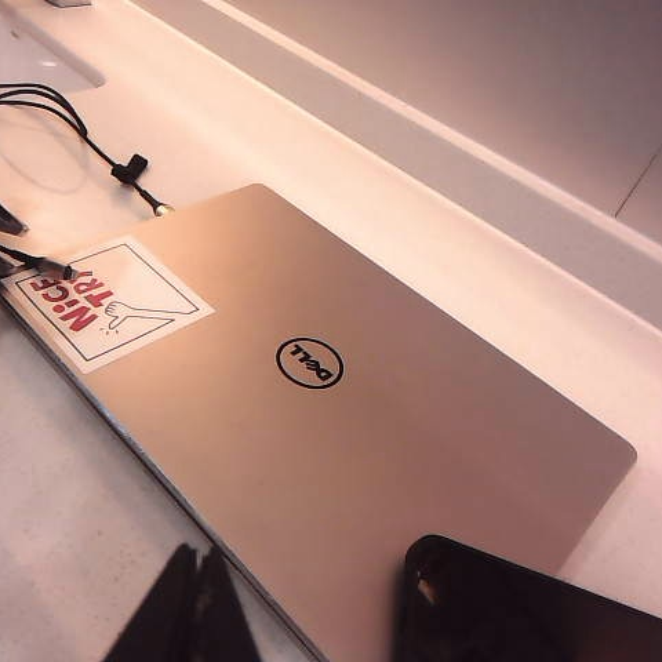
Moving the silver Dell laptop at [324, 419] toward the red-lettered sticker at [124, 302]: is that a move to the left or to the right in this view?
left
If the goal is alignment with the black phone at [470, 606], is the correct sideways move for the gripper right or left?
right
vertically in the picture, does the red-lettered sticker at [124, 302] go down or up to reach the black phone at [470, 606]?
down
Tell me whether the black phone at [470, 606] needs to go down or up in the image to reach the silver Dell laptop at [324, 419].
up
Quick check: if the gripper pushes 200 mm straight ahead, do the fingertips stop short of the black phone at [470, 606]?
no
